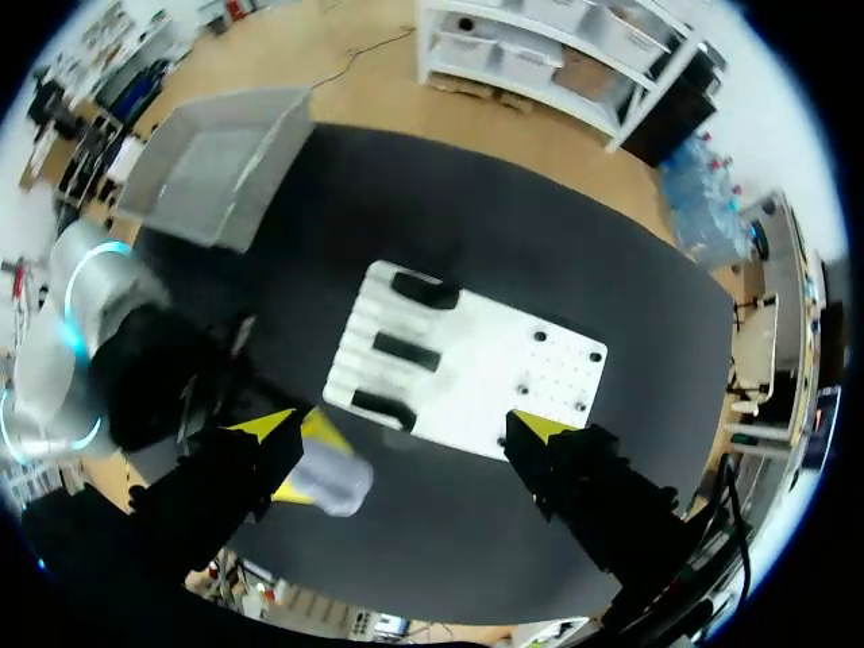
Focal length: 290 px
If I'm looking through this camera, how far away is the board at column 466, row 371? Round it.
About 29 centimetres
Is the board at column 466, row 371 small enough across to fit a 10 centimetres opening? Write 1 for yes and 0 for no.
0
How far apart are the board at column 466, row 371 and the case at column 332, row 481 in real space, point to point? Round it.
About 19 centimetres
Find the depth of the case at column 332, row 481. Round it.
About 13 centimetres
